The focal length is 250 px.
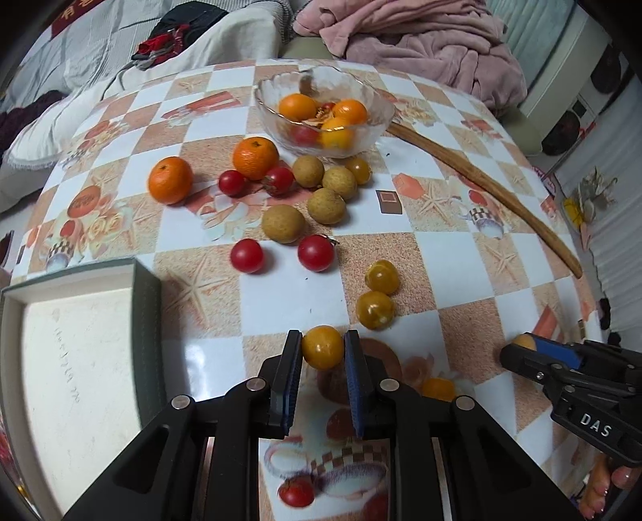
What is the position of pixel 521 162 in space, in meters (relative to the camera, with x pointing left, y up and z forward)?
(-0.335, 0.188, 0.286)

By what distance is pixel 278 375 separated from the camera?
8.3 cm

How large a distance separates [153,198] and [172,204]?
0.060 ft

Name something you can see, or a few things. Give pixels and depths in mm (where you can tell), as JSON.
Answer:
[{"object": "glass bowl", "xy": [372, 102]}, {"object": "yellow cherry tomato", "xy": [323, 348], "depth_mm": 109}, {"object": "pink blanket", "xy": [421, 36]}]

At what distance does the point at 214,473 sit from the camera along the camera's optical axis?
4.0 centimetres

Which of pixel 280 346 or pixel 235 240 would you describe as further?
pixel 235 240

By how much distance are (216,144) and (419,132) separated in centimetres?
23.5

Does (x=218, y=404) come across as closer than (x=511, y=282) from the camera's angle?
Yes

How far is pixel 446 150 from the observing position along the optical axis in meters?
0.232

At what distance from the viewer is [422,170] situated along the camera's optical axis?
0.723ft

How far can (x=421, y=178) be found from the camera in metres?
0.216

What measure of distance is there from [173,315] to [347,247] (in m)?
0.127

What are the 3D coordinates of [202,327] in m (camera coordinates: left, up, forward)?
(0.074, -0.033, 0.136)

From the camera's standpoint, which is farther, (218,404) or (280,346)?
(280,346)

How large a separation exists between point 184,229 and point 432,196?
213 mm

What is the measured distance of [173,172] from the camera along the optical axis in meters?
0.146

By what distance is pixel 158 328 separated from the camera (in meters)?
0.126

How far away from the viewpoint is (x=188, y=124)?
0.209 m
